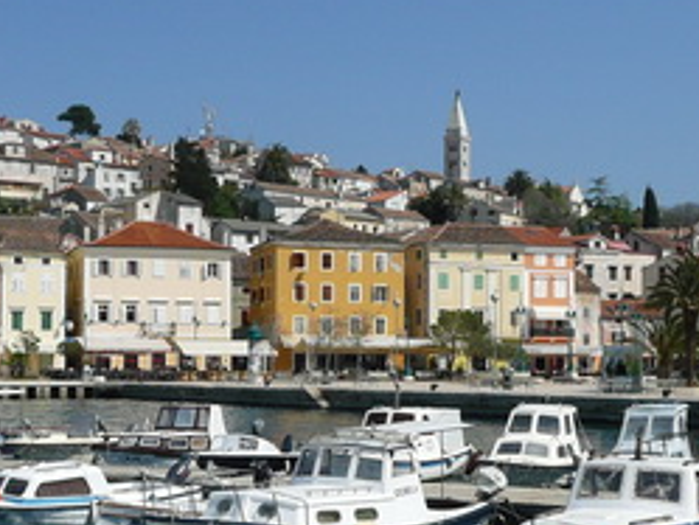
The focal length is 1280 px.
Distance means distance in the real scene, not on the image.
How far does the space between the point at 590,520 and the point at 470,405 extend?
51867 millimetres

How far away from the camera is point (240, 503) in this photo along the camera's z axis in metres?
22.3

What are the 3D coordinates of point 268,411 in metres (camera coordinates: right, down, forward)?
(-4.66, 8.55, 72.79)

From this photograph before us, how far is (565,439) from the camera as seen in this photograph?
35.1 m

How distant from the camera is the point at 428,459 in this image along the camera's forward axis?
3508cm

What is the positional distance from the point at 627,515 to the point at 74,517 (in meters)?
13.0

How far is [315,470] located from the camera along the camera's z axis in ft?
79.5

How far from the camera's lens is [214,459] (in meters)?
37.7

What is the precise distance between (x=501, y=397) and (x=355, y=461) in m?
46.3

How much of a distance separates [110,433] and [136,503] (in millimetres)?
22463

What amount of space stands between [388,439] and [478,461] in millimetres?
10970

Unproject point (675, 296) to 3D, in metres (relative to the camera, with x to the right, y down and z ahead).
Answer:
(17.74, 1.89, 70.08)

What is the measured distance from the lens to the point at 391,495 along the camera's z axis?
23.1 metres

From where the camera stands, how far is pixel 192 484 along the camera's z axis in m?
26.3

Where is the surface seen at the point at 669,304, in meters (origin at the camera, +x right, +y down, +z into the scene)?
(17.94, 2.42, 72.07)

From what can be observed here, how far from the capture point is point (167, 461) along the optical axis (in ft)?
136

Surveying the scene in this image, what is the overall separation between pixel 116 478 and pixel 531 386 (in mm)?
48234

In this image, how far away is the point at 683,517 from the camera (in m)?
18.5
